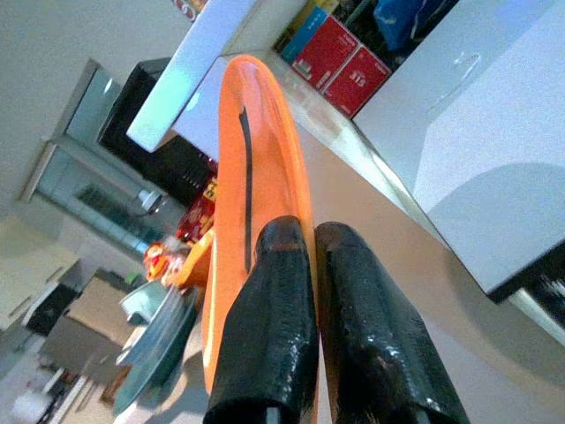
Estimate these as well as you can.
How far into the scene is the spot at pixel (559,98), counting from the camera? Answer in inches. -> 13.8
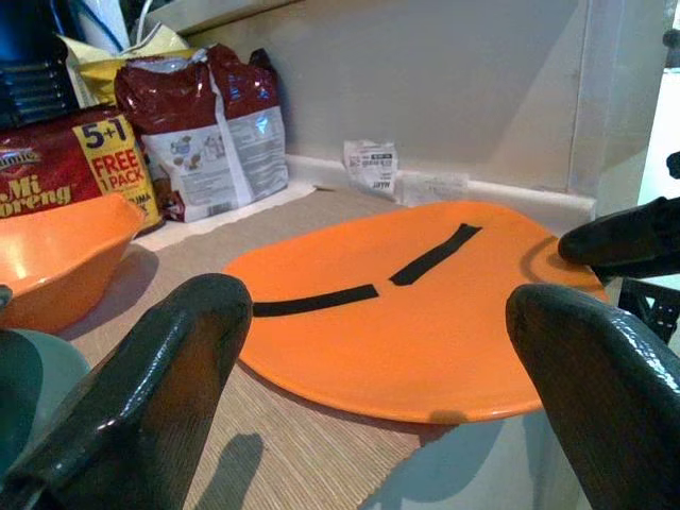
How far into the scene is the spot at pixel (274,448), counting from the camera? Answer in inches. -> 7.3
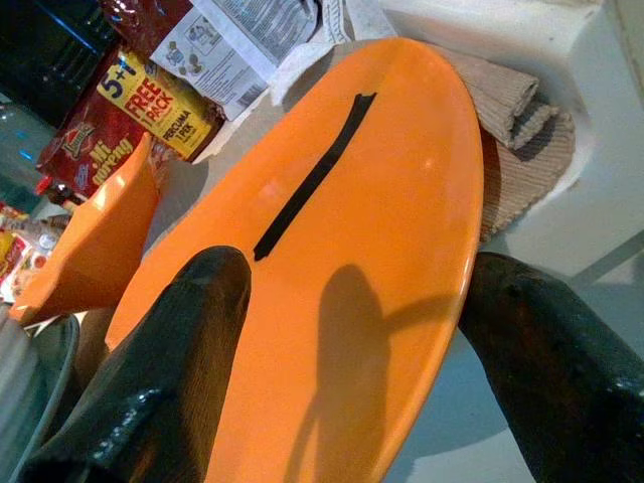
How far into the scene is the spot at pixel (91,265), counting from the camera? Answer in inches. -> 11.1
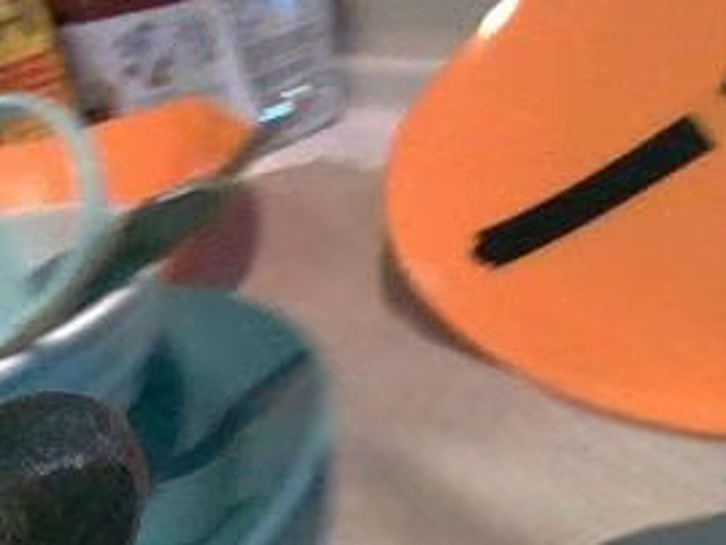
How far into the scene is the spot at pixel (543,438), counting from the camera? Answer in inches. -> 11.7
